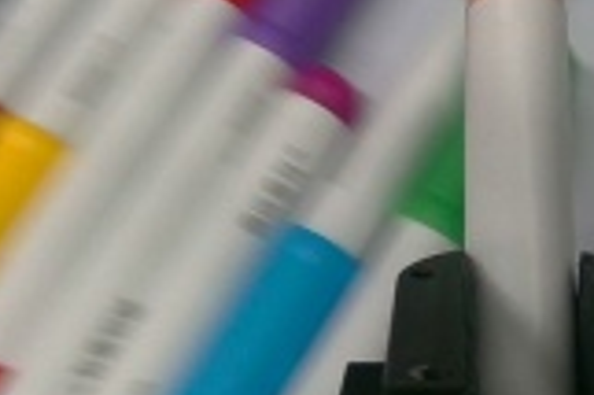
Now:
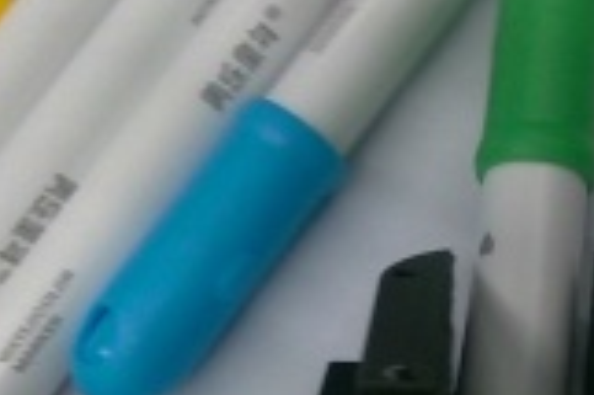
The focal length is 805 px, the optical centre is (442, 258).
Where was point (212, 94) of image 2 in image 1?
[250, 223]
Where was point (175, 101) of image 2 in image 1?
[219, 231]
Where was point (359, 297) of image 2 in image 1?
hidden
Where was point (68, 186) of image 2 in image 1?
[133, 308]
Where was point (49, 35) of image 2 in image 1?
[103, 180]
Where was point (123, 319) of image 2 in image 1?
out of view
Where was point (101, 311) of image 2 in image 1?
out of view
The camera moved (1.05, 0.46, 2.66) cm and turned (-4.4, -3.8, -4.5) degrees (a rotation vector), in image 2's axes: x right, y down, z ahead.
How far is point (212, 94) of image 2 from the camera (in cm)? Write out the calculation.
In image 1: (250, 223)
Lens distortion: small
Corrected for the turn = (250, 223) rotated by (4.4, 3.8, 4.5) degrees = (310, 149)
Shift in x = 310 − 212 = 98 px
Pixels from centre = 310 − 442 = -132 px
Depth = (focal length × move right − pixels from centre × move ahead) / shift = (805 × 1.05 − (-132) × 2.66) / 98 = (845.25 − (-351.12)) / 98 = 1196.37 / 98 = 12.2 cm
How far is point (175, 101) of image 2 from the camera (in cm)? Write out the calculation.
In image 1: (219, 231)
Lens distortion: small
Corrected for the turn = (219, 231) rotated by (4.4, 3.8, 4.5) degrees = (279, 155)
Shift in x = 279 − 175 = 104 px
Pixels from centre = 279 − 442 = -163 px
Depth = (focal length × move right − pixels from centre × move ahead) / shift = (805 × 1.05 − (-163) × 2.66) / 104 = (845.25 − (-433.58)) / 104 = 1278.83 / 104 = 12.3 cm
